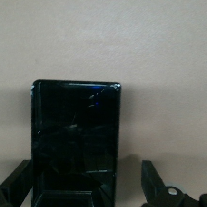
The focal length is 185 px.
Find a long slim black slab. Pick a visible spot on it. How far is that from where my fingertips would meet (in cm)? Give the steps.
Where the fingertips would meet: at (87, 164), depth ≈ 16.4 cm
Long slim black slab: at (76, 131), depth ≈ 14.4 cm
Ahead = object depth - fingertip depth = 14.4 - 16.4 = -2.0 cm
Right of the fingertips ≈ -0.7 cm
Down from the fingertips ≈ -3.4 cm
Straight-line distance = √(ahead² + right² + down²) = √((-2.0)² + (-0.7)² + (-3.4)²) = 4.0 cm
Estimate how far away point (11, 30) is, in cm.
14.8
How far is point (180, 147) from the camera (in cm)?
16.1
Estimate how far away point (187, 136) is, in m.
0.160
